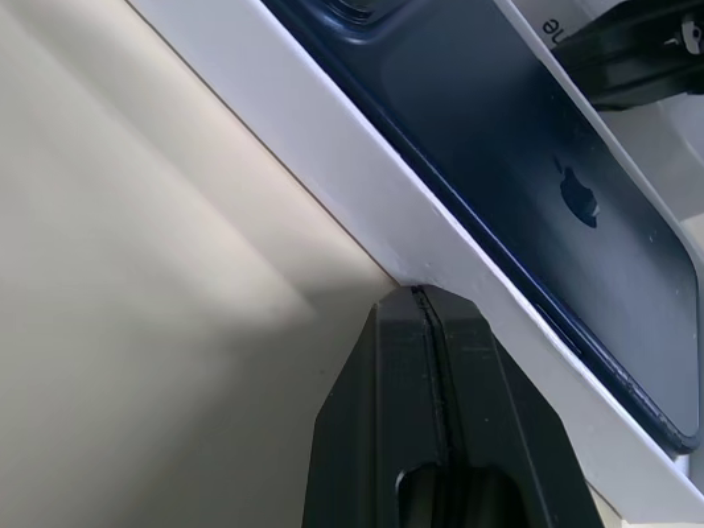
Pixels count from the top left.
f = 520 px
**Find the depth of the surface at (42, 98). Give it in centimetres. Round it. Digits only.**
8

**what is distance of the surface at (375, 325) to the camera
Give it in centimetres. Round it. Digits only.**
7

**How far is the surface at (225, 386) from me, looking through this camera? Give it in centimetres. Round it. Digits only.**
8

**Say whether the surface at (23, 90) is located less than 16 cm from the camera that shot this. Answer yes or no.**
yes

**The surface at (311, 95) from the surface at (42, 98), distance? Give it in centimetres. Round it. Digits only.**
4

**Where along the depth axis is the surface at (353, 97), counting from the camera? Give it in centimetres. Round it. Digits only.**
9

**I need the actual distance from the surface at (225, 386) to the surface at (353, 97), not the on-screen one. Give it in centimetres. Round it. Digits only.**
5

